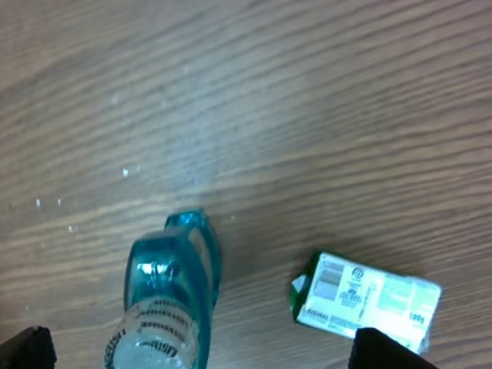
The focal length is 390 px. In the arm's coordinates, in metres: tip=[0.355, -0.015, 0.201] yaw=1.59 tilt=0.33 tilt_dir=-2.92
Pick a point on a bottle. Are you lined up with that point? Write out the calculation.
Bottle: at (157, 349)
Spot straight below the gripper: (216, 224)
Error right in the picture ≈ -0.015 m
Error up in the picture ≈ -0.017 m
Picture right, in the arm's axes = (cos(yaw), sin(yaw)) = (cos(1.59), sin(1.59)) = (-0.019, 1.000)
Picture up, in the arm's axes = (-sin(yaw), cos(yaw)) = (-1.000, -0.019)
Move = error right × picture right + error up × picture up = -0.015 × (-0.019, 1.000) + (-0.017) × (-1.000, -0.019) = (0.017, -0.015) m
Target = tip + move = (0.355, -0.015) + (0.017, -0.015) = (0.372, -0.030) m
Length of the move = √(0.017² + (-0.015)²) = 0.023 m
Lined up (within 0.02 m)? 0.023 ≥ 0.02, so no
